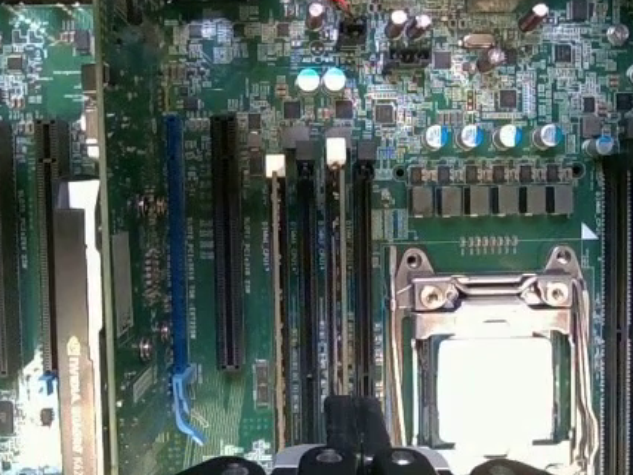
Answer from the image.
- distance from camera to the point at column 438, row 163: 214 millimetres
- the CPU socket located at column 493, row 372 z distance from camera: 211 millimetres
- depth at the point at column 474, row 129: 207 millimetres
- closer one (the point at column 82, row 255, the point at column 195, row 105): the point at column 82, row 255
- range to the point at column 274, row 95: 211 millimetres
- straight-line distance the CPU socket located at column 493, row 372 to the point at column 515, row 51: 117 millimetres
